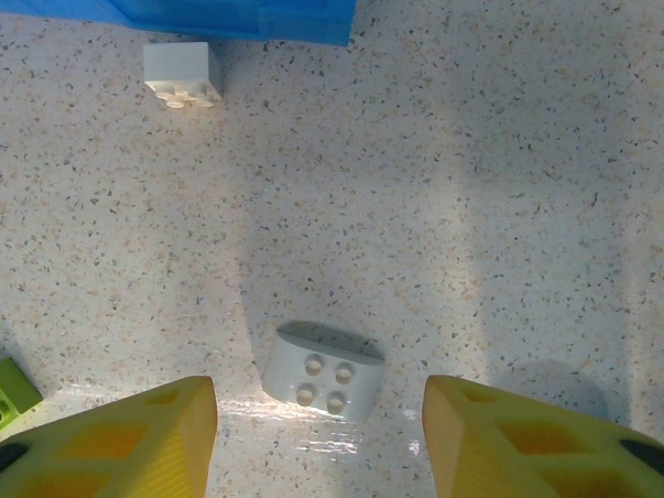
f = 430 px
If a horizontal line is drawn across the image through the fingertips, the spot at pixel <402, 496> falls below it.
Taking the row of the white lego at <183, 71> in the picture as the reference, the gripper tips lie below it.
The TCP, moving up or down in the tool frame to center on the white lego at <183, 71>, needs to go 5.3 cm up.
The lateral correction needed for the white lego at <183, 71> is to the left.
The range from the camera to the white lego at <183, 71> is 20.7 cm.
